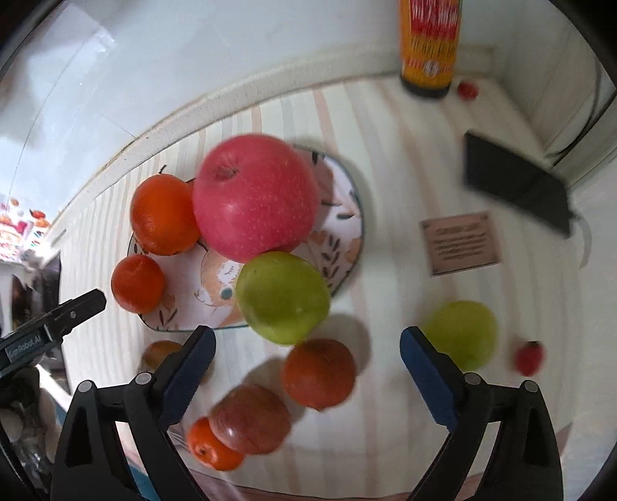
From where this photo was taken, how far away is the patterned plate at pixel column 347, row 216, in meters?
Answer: 0.184 meters or so.
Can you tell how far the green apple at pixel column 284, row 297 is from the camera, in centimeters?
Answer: Approximately 12.9 centimeters.
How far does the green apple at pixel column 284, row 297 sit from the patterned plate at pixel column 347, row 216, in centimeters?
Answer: It's about 8.9 centimeters.
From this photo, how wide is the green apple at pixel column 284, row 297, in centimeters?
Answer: The green apple at pixel column 284, row 297: about 5.5 centimeters.
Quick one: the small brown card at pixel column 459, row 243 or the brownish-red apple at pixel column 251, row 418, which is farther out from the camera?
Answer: The small brown card is the more distant one.
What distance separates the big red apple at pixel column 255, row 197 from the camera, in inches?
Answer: Around 5.4 inches.
